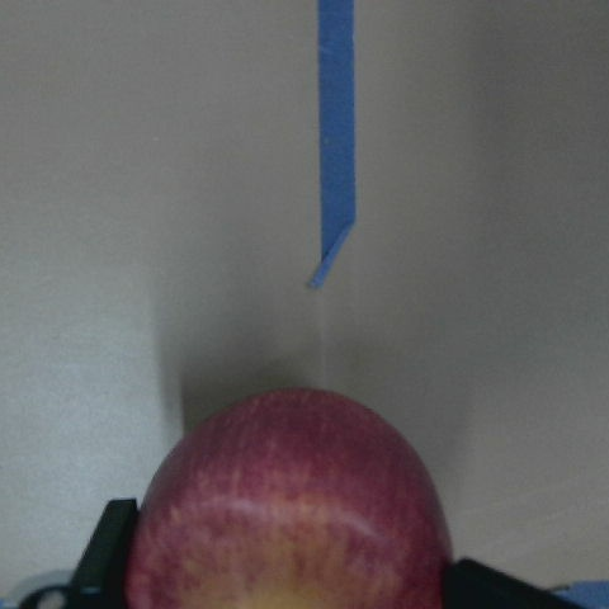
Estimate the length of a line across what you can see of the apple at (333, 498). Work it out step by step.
Physical size ≈ 6.3 cm
Edge pixels: (145, 498), (437, 498)
Size in the image = 437 - 145 = 292 px
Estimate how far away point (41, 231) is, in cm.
16.9
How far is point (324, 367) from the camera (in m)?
0.172
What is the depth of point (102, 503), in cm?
17.9
